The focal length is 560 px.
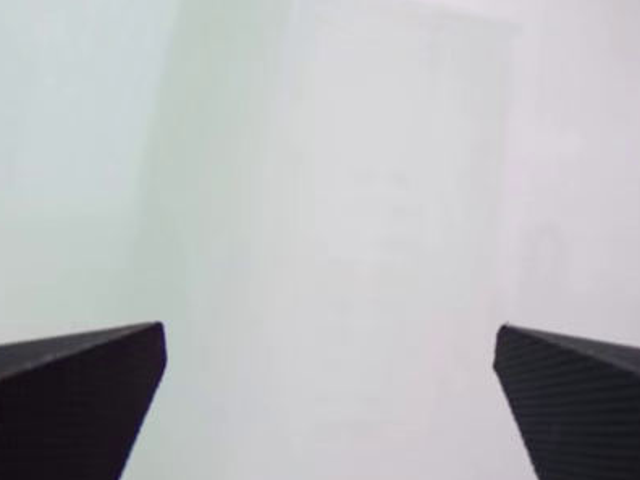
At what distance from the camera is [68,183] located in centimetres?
55.5

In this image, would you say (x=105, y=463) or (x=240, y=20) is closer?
(x=105, y=463)

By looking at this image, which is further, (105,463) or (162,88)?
(162,88)

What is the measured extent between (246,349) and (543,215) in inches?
14.27

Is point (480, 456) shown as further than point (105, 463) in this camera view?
Yes

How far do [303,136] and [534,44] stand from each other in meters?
0.308

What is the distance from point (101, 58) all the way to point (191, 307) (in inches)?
11.41

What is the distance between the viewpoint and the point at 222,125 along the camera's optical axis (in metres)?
0.574

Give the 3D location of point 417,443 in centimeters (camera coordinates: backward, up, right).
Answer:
(-58.2, -22.6, 10.6)

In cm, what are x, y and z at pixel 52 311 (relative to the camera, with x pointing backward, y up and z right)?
(-54.8, -8.0, -28.5)

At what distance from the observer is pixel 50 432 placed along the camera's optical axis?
0.219ft

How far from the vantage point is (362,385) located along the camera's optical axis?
1.899 feet

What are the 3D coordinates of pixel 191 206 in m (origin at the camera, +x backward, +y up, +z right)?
(-0.567, 0.034, -0.132)

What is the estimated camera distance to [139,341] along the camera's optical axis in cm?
9.5

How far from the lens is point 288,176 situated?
579 millimetres

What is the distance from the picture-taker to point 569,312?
60.7cm

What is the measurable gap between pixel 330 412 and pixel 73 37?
1.644ft

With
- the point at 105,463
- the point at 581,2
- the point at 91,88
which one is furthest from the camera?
the point at 581,2

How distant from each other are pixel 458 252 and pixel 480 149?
0.119 meters

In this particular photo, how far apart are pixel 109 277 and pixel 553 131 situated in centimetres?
52.7

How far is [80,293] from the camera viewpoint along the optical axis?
55.2 cm

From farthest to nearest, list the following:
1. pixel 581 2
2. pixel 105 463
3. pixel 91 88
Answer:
pixel 581 2
pixel 91 88
pixel 105 463

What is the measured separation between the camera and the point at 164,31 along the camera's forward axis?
570 mm
